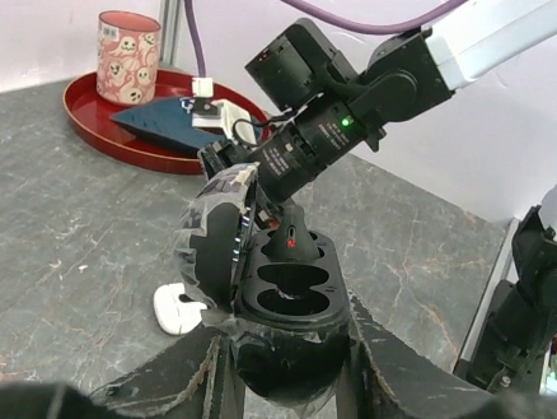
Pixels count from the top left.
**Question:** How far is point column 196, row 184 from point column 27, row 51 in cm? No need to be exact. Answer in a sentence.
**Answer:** Between point column 196, row 184 and point column 27, row 51, the distance is 36 cm.

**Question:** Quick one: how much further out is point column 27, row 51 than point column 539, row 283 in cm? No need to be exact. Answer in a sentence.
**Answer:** Along the optical axis, point column 27, row 51 is offset behind point column 539, row 283 by 32 cm.

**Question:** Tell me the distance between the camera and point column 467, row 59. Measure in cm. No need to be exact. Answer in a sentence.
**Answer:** Point column 467, row 59 has a depth from the camera of 39 cm.

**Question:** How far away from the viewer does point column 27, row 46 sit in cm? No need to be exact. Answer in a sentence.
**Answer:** From where the picture was taken, point column 27, row 46 is about 77 cm away.

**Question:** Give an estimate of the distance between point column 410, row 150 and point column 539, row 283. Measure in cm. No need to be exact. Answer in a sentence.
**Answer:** The segment joining point column 410, row 150 and point column 539, row 283 has a length of 41 cm.

